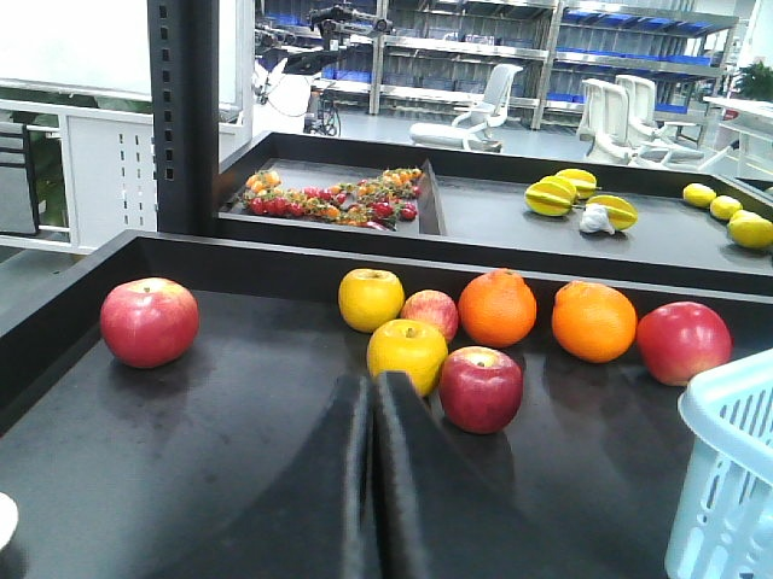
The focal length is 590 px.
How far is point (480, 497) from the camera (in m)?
0.075
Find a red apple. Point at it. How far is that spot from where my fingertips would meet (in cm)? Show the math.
Where the fingertips would meet: pixel (375, 413), depth ≈ 12.0 cm
Red apple: pixel (481, 390), depth ≈ 55.3 cm
Forward = object depth - fingertip depth = 55.3 - 12.0 = 43.3 cm
Right of the fingertips ≈ 9.9 cm
Down from the fingertips ≈ 8.6 cm
Distance = √(forward² + right² + down²) = √(43.3² + 9.9² + 8.6²) = 45.2 cm
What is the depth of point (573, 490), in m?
0.517
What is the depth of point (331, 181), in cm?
140.4
